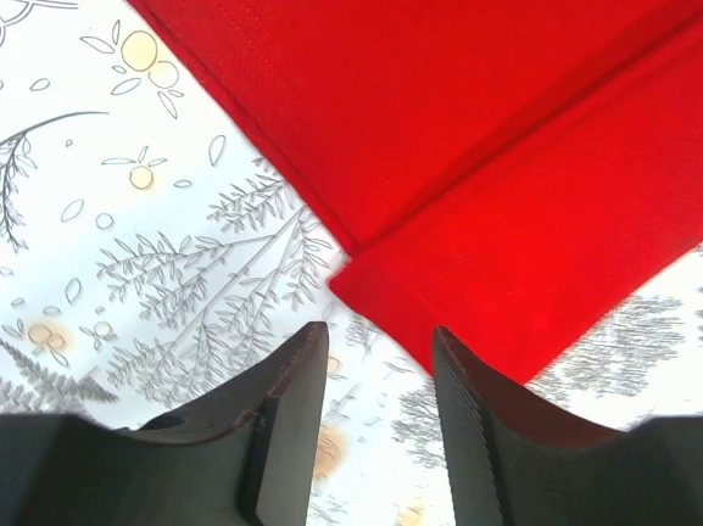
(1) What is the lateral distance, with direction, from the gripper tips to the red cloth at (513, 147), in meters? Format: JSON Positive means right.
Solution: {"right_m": 0.051}
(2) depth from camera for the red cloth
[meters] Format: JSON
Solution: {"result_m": 0.180}
